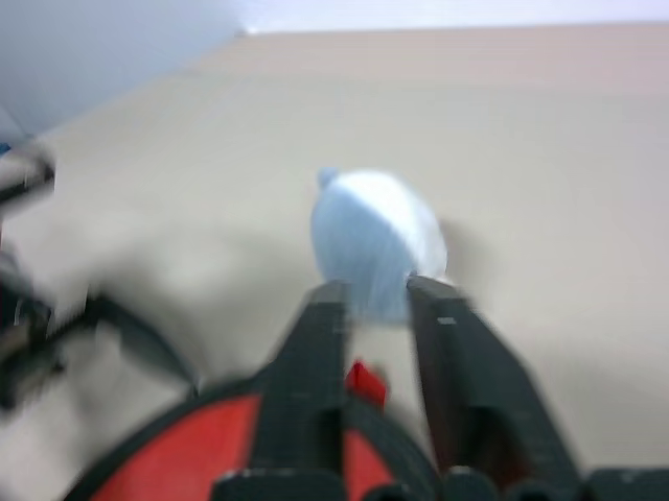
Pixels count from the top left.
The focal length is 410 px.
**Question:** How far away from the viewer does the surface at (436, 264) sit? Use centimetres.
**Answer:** 19.9 centimetres.

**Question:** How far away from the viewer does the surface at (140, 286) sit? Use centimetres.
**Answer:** 29.8 centimetres.

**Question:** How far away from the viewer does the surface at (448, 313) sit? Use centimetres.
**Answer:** 7.8 centimetres.

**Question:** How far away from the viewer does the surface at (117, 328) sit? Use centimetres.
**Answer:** 21.2 centimetres.

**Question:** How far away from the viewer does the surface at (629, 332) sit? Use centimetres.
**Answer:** 19.5 centimetres.

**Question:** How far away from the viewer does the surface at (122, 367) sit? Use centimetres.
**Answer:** 24.2 centimetres.

